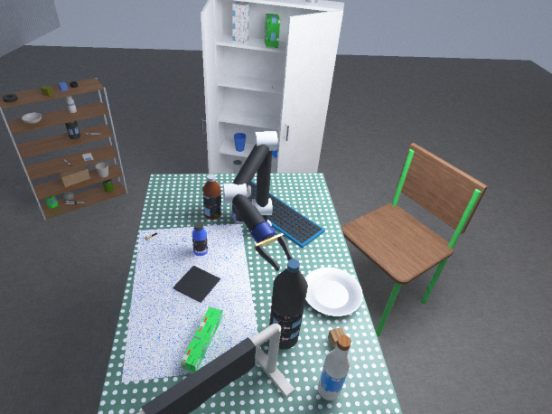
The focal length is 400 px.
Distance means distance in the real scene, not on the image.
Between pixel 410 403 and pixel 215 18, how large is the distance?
7.463 feet

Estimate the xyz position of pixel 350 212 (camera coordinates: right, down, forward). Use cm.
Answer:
(53.3, 4.2, 289.7)

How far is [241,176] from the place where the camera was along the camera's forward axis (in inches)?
46.75

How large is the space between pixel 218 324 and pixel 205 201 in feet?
1.595

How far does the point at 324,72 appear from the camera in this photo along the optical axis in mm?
2354

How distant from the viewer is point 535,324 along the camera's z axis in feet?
7.416

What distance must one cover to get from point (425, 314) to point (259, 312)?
55.00 inches

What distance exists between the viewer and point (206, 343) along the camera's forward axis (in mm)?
1095

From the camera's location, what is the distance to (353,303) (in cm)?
125.8

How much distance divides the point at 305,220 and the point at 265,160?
0.362m

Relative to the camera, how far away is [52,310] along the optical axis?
2.121 m

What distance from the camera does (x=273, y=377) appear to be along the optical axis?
1059 millimetres

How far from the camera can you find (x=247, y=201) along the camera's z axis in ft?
3.800

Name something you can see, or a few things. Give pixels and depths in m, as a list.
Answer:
- box (201,340): 1.100 m
- tile (197,284): 1.282 m
- bottle (335,370): 0.944 m
- plate (333,291): 1.299 m

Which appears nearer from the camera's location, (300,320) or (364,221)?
(300,320)

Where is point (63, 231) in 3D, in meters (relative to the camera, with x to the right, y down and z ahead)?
(-1.354, 0.159, 2.562)

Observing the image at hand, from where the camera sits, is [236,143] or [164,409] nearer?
[164,409]

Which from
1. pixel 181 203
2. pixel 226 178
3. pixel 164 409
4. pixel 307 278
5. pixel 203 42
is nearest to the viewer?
pixel 164 409
